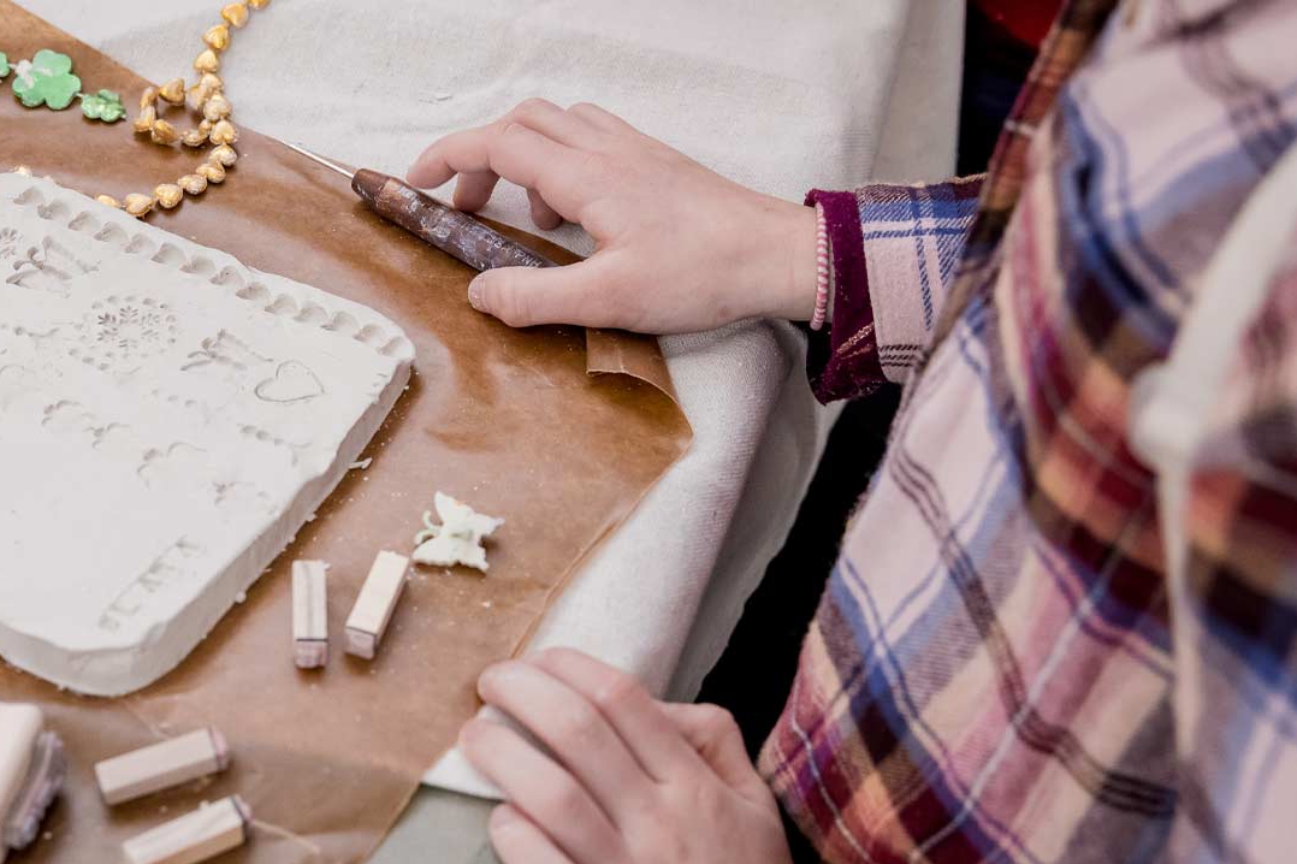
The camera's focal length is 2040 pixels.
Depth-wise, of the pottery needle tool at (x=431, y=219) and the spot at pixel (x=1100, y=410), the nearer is the spot at pixel (x=1100, y=410).
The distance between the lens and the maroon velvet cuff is 27.3 inches.
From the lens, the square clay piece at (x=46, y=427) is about 24.7 inches away.
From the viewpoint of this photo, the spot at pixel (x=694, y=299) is 27.1 inches away.
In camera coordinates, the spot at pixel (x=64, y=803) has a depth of 22.1 inches.
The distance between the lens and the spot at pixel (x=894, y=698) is 21.6 inches.
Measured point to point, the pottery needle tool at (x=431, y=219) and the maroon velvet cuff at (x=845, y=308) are 5.8 inches apart.
